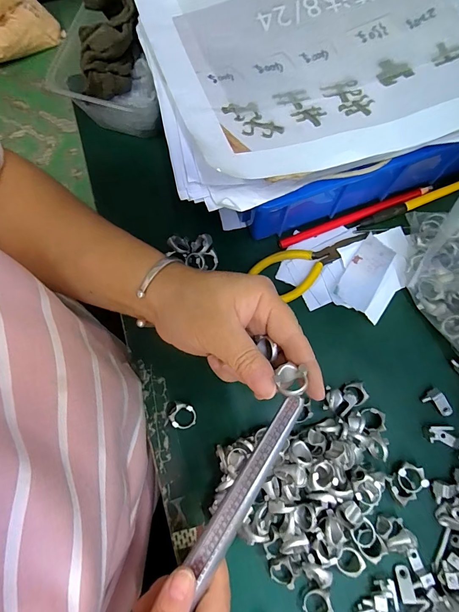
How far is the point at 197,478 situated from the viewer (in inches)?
11.27

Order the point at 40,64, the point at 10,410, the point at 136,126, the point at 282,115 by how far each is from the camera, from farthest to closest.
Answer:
1. the point at 40,64
2. the point at 136,126
3. the point at 282,115
4. the point at 10,410

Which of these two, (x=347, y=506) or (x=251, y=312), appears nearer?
(x=251, y=312)

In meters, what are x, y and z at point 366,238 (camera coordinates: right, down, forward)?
(0.130, -0.064, 0.318)

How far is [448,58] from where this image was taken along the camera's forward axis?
25.3 cm

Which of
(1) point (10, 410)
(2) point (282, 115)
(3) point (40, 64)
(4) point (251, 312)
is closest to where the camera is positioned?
(1) point (10, 410)

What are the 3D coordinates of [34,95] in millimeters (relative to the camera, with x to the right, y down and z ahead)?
(-781, -842, 1346)

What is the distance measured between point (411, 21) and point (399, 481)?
364 millimetres

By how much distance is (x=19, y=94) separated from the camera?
4.437ft

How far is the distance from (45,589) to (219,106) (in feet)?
0.99

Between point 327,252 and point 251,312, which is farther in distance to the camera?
point 327,252

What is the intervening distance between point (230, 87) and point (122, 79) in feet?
0.46

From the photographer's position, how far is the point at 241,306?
21.3 centimetres

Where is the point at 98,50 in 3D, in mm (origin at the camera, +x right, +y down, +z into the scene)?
(-117, -229, 302)

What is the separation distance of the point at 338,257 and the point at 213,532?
24.4 centimetres

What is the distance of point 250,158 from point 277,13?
14.2 cm

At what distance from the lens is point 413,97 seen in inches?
9.61

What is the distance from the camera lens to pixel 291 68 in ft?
0.83

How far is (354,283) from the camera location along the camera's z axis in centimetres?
30.8

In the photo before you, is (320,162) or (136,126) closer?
(320,162)

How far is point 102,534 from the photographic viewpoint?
20.8cm

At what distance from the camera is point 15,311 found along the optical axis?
182 millimetres

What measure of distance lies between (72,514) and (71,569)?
0.03 metres
